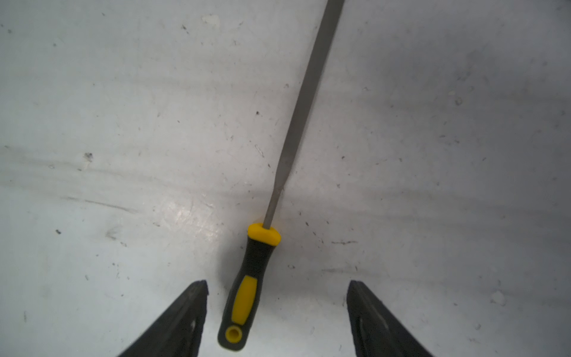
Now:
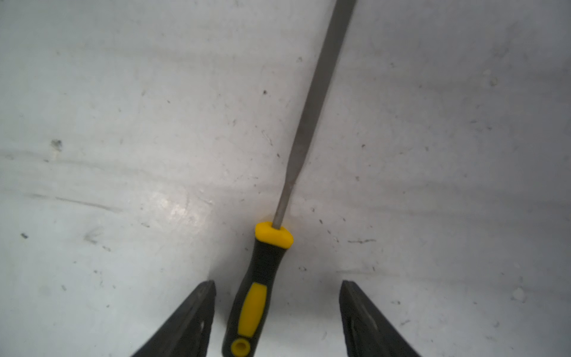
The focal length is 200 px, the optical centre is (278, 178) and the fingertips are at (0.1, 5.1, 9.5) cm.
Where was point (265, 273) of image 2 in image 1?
[256, 267]
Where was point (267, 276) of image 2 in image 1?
[257, 270]
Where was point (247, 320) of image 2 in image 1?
[240, 309]
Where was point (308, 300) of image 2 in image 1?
[296, 296]
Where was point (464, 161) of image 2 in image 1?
[436, 170]
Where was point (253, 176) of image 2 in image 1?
[248, 183]
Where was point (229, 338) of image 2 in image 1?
[223, 325]
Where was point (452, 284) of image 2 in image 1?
[432, 285]
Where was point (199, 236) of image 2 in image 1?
[201, 234]
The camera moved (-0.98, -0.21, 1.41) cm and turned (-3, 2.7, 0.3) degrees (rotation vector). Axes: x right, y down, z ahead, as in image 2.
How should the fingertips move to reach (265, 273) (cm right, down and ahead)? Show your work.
Match in image 1: (256, 267)
Lens distortion: small
Without the rotation = (256, 267) rotated by (3, -2.7, -0.3) degrees = (247, 255)
Parallax in x = 247 - 265 = -18 px
Pixels from centre = 247 - 278 = -31 px
Depth = (focal length * move right - pixels from centre * move ahead) / parallax = (200 * (-0.98) - (-31) * 1.41) / (-18) = (-196 - (-43.71)) / (-18) = -152.29 / (-18) = 8.5 cm
Right of the camera: about -0.5 cm
Down from the camera: about 3.7 cm
Offset = (right, down, depth) - fingertips = (-0.5, 3.7, 8.5) - (0.1, 5.1, 9.5) = (-0.6, -1.4, -1.0) cm
Is that point where the fingertips would close? maybe
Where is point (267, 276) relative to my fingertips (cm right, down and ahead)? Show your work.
Match in image 1: (257, 270)
Lens distortion: small
Without the rotation = (257, 270) rotated by (3, -2.7, -0.3) degrees = (248, 258)
Parallax in x = 248 - 267 = -19 px
Pixels from centre = 248 - 278 = -30 px
Depth = (focal length * move right - pixels from centre * move ahead) / parallax = (200 * (-0.98) - (-30) * 1.41) / (-19) = (-196 - (-42.3)) / (-19) = -153.7 / (-19) = 8.1 cm
Right of the camera: about -0.4 cm
Down from the camera: about 3.7 cm
Offset = (right, down, depth) - fingertips = (-0.4, 3.7, 8.1) - (0.1, 5.1, 9.5) = (-0.5, -1.4, -1.4) cm
Is that point where the fingertips would close? no
